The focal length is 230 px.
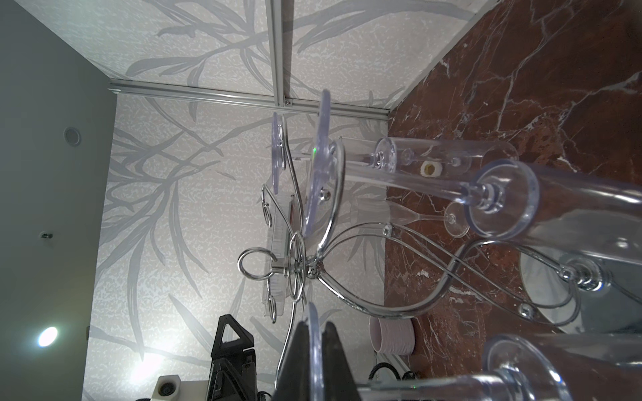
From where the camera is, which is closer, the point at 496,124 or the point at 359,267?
the point at 496,124

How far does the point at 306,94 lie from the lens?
2.538 ft

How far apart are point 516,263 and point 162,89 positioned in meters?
1.012

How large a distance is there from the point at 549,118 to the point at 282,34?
51.2 cm

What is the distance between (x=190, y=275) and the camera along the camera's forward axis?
755 millimetres

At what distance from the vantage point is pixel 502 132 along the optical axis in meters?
0.360

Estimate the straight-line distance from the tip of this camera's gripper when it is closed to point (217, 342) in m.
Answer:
0.340

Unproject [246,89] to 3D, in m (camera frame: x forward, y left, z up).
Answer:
(0.766, 0.223, 0.357)

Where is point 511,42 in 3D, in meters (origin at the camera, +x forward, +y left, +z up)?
(0.354, -0.312, 0.234)

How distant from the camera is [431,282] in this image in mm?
513

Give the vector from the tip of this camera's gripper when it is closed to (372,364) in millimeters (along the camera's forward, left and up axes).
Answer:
(710, -215, -492)

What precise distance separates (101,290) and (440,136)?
106.9cm

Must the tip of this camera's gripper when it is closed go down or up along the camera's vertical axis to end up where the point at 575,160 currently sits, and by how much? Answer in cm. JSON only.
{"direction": "up", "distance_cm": 9.6}

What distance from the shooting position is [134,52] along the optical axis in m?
0.617

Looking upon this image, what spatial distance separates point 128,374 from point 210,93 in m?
0.897

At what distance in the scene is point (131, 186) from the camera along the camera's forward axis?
0.753 meters

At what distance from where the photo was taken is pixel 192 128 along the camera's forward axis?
2.583 feet

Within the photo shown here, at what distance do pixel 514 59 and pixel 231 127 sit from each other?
2.477 feet

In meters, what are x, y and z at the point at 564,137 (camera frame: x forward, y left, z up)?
(0.278, -0.311, 0.075)

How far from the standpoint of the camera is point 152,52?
618 millimetres

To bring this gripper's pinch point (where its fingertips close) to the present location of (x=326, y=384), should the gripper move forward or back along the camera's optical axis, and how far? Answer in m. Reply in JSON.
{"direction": "back", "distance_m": 0.031}

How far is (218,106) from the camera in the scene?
802 millimetres

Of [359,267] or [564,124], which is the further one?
[359,267]

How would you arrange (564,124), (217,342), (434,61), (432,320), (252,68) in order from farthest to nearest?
(252,68) → (434,61) → (432,320) → (217,342) → (564,124)

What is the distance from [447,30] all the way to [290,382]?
2.189 feet

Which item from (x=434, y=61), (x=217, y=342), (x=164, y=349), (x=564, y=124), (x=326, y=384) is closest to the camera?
(x=326, y=384)
